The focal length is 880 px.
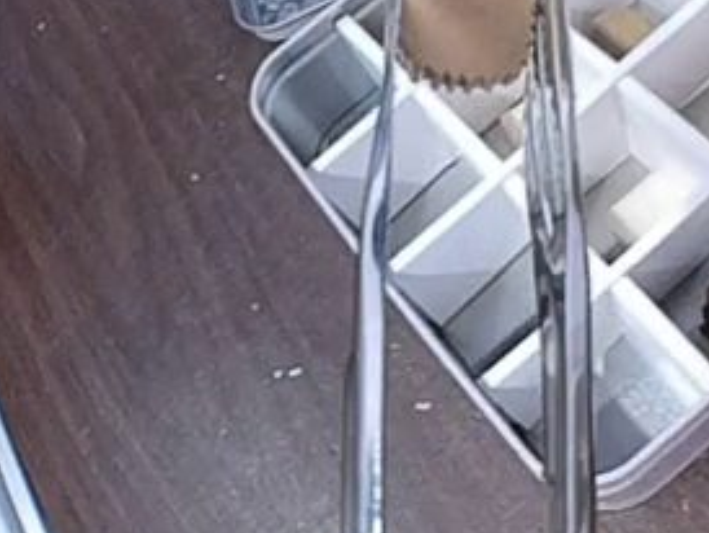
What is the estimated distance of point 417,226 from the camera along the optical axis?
12.14 inches

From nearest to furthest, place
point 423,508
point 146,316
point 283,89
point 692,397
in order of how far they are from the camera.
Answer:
point 692,397 < point 423,508 < point 283,89 < point 146,316

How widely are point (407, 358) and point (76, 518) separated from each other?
0.500 feet

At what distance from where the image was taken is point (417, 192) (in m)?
0.304

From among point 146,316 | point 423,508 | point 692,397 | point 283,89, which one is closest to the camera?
point 692,397

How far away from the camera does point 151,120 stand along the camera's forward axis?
1.284ft

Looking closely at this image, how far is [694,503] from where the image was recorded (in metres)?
0.243

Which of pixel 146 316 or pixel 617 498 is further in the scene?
pixel 146 316

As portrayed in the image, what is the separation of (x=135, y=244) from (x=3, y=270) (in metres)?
0.081

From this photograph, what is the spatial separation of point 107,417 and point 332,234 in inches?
4.66

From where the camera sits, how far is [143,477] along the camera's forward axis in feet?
1.069

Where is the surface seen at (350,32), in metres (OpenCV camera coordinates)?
(-0.002, -0.080, 0.294)

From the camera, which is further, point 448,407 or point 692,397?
point 448,407

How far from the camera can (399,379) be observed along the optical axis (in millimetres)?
297

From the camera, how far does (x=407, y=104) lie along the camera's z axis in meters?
0.275

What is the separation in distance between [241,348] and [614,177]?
0.149 metres

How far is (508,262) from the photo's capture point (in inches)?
11.18

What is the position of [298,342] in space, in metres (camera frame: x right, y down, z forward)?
(-0.020, 0.028, 0.319)

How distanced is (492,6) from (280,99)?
175 millimetres

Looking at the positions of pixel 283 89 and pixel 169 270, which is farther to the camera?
pixel 169 270

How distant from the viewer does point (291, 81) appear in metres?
0.300

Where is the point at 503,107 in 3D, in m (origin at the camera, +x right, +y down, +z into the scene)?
(0.051, -0.055, 0.298)

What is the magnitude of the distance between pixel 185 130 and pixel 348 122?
0.336 feet
